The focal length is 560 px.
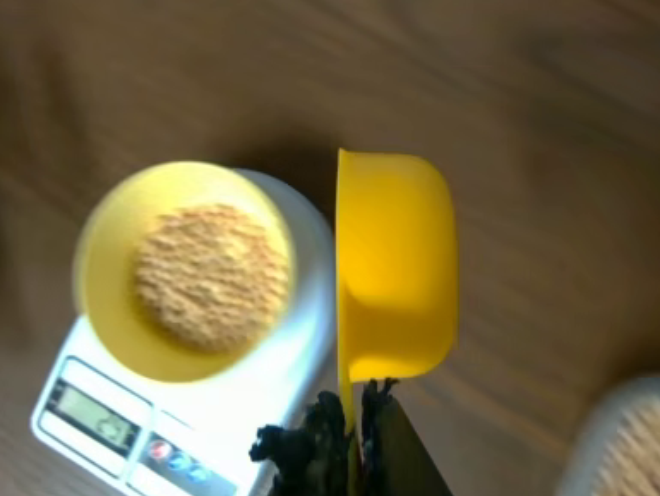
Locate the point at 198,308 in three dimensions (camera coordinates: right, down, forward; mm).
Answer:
(-77, 35, 329)

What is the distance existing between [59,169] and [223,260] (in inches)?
6.61

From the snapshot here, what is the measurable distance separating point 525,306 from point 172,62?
11.76 inches

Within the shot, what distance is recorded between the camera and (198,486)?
0.346 m

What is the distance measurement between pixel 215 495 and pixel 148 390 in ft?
0.252

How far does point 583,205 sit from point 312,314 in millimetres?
187

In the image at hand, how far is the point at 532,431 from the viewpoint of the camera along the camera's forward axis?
1.117 ft

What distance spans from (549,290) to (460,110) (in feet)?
0.431

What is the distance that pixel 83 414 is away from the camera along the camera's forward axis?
1.189 ft

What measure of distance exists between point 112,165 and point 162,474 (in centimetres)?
21.4

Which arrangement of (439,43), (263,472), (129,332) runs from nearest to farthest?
1. (129,332)
2. (263,472)
3. (439,43)

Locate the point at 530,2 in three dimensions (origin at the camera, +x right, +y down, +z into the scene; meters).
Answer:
(0.137, -0.167, 0.373)

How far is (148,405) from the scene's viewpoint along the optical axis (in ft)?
1.157

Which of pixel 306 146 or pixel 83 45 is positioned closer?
pixel 306 146

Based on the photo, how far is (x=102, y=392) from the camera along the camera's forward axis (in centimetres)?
36.0

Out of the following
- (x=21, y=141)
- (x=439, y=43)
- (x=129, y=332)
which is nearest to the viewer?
(x=129, y=332)

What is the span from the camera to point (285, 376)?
337 millimetres

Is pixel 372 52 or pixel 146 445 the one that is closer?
pixel 146 445

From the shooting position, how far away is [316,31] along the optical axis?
0.392m

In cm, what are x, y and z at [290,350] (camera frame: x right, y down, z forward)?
(-2.3, 6.1, 33.0)

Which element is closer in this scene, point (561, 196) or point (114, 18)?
point (561, 196)

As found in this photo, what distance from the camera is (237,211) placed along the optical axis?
32.6 cm

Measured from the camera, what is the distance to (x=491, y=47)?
374mm
